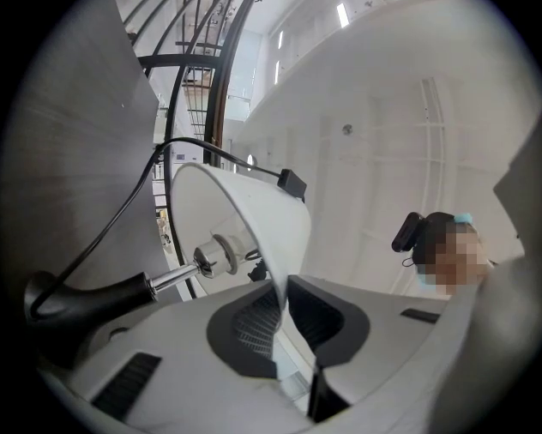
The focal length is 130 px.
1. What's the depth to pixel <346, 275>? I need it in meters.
2.874 meters
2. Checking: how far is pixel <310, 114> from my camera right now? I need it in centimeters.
261.6 centimeters
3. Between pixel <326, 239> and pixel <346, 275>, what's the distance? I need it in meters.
1.096 meters
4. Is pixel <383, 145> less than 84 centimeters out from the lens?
No
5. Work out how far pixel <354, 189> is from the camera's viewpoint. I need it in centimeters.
249.0 centimeters
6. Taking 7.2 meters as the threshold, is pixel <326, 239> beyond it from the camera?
No
